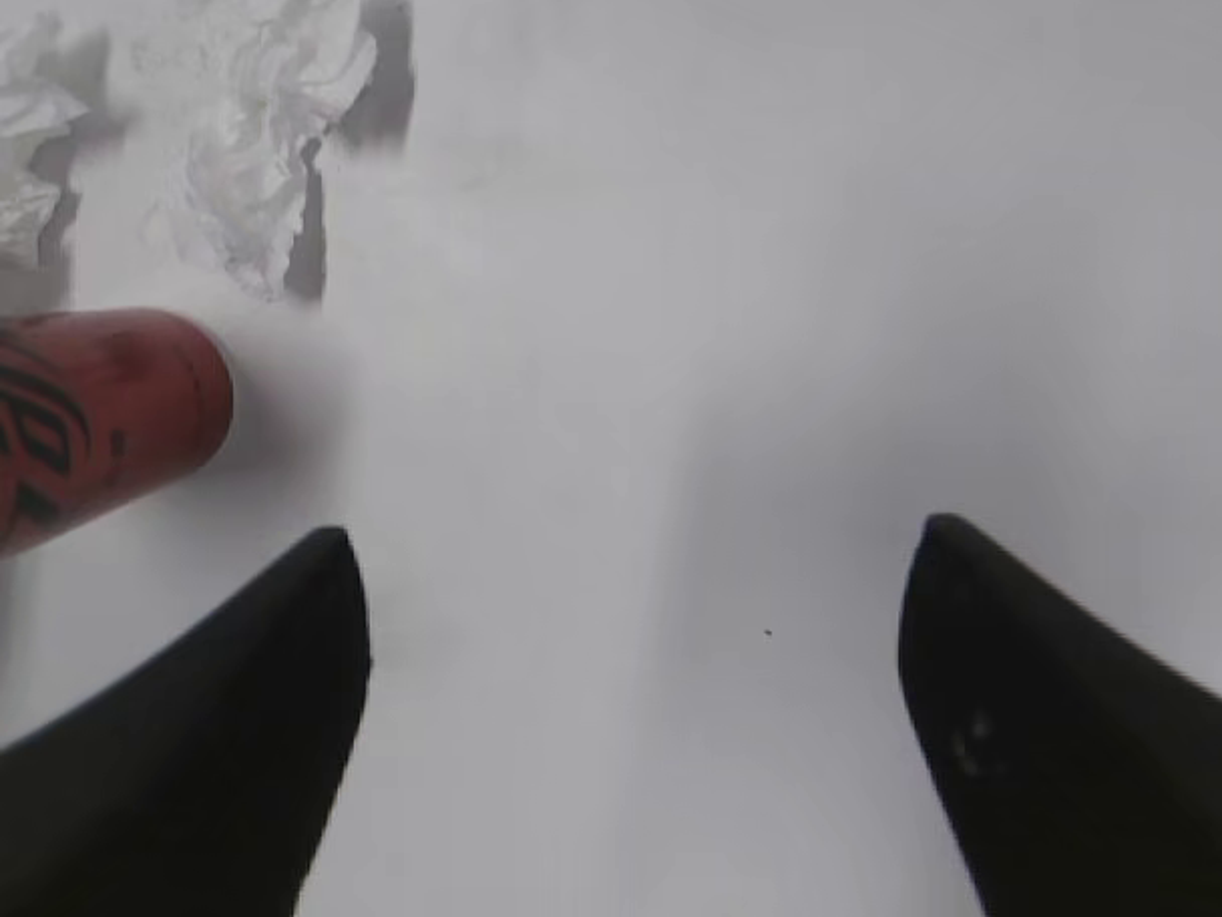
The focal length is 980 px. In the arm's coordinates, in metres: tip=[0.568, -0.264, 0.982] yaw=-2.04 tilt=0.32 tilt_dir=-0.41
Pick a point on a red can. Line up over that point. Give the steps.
Red can: at (113, 395)
Where the gripper would land: (637, 410)
Offset right in the image ≈ -0.125 m
Offset up in the image ≈ 0.013 m
Image right, in the arm's axes = (cos(yaw), sin(yaw)) = (cos(-2.04), sin(-2.04)) = (-0.452, -0.892)
Image up, in the arm's axes = (-sin(yaw), cos(yaw)) = (0.892, -0.452)
Move = offset right * image right + offset up * image up = -0.125 * (-0.452, -0.892) + 0.013 * (0.892, -0.452) = (0.068, 0.106) m
Target = tip + move = (0.568, -0.264) + (0.068, 0.106) = (0.636, -0.158) m
Length of the move = sqrt(0.068^2 + 0.106^2) = 0.126 m
Lined up before the move (within 0.02 m)? 0.126 >= 0.02, so no
